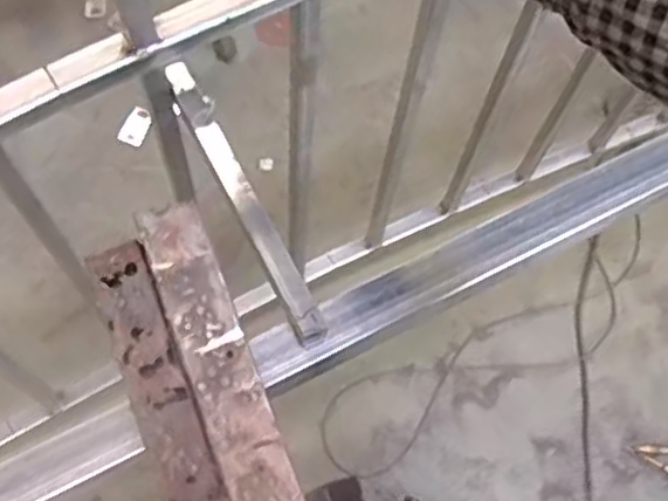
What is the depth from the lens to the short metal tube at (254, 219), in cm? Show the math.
Edge pixels: (173, 62), (316, 341)
True size across the view ~ 24.4 cm
Apparent size = sqrt((316 - 173)**2 + (341 - 62)**2) = 314 px
Focal length ~ 780 px
Depth = focal length * true size / apparent size = 780 * 24.4 / 314 = 60.6 cm
